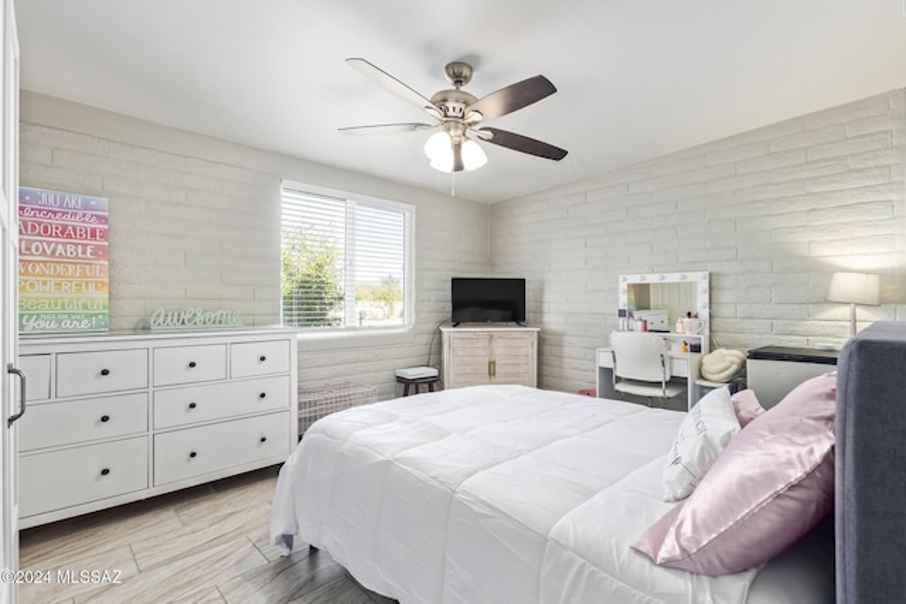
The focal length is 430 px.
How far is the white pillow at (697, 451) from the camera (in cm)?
123.6
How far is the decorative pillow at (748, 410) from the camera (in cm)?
154.5
